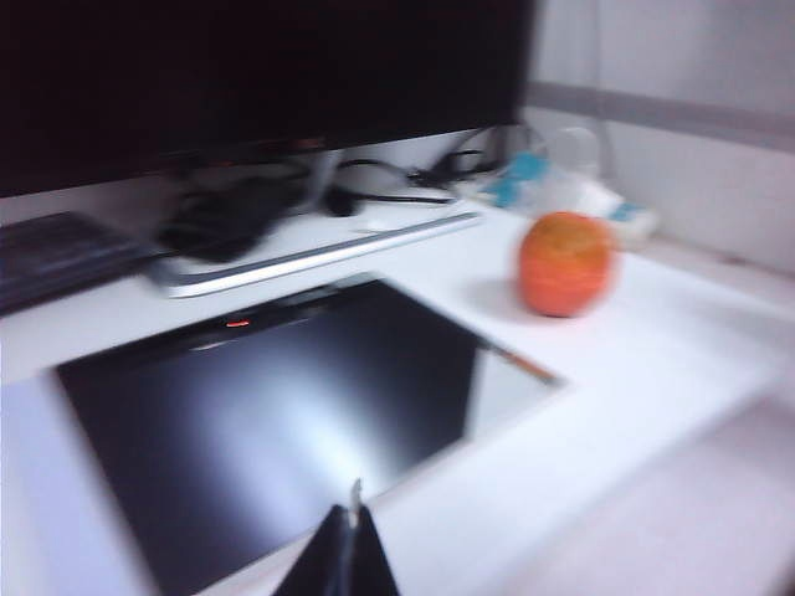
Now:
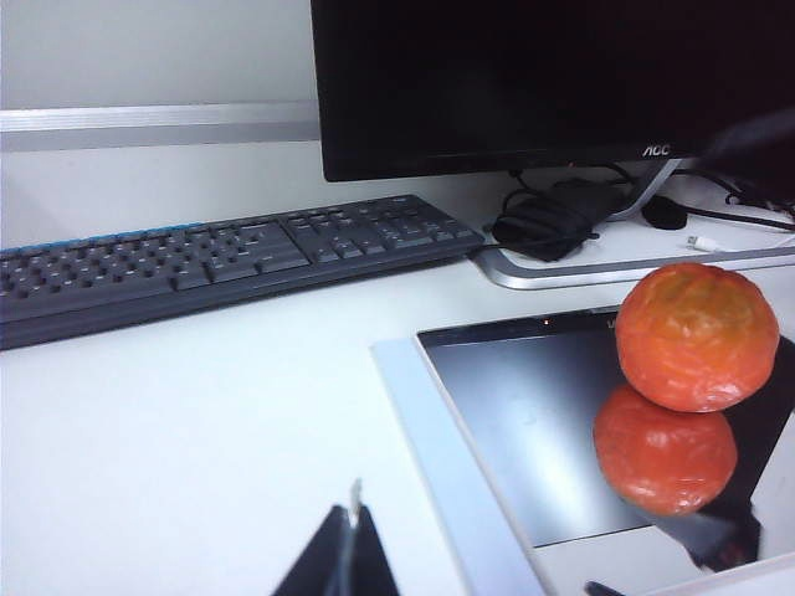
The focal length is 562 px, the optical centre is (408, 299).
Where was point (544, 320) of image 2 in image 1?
[209, 325]
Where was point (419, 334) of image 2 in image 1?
[58, 367]
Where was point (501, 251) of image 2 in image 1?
[171, 259]
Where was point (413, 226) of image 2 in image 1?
[61, 247]
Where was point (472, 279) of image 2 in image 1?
[135, 295]
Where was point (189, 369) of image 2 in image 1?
out of view
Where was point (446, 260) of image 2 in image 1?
[104, 278]
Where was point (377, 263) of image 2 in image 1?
[11, 295]
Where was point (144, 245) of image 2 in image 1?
out of view
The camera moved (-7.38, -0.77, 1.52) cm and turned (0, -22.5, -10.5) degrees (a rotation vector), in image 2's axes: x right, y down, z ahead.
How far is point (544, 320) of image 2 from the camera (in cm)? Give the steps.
Same point in image 1: (209, 325)
Lens distortion: small
Corrected for the turn = (209, 325) rotated by (0, 22.5, 10.5) degrees = (435, 309)
Parallax in x = 435 - 544 = -109 px
Pixels from centre = 435 - 408 = 27 px
Depth = (focal length * move right - pixels from centre * move ahead) / parallax = (562 * (-7.38) - 27 * 1.52) / (-109) = (-4147.56 - 41.04) / (-109) = -4188.6 / (-109) = 38.4 cm
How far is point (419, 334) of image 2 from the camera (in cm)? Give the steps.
Same point in image 1: (58, 367)
Lens distortion: small
Corrected for the turn = (58, 367) rotated by (0, 22.5, 10.5) degrees = (309, 320)
Parallax in x = 309 - 419 = -110 px
Pixels from centre = 309 - 408 = -99 px
Depth = (focal length * move right - pixels from centre * move ahead) / parallax = (562 * (-7.38) - (-99) * 1.52) / (-110) = (-4147.56 - (-150.48)) / (-110) = -3997.08 / (-110) = 36.3 cm
